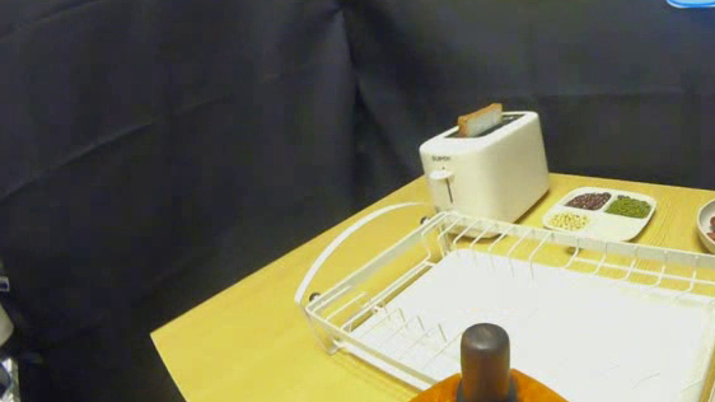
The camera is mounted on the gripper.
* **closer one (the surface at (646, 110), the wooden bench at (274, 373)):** wooden bench at (274, 373)
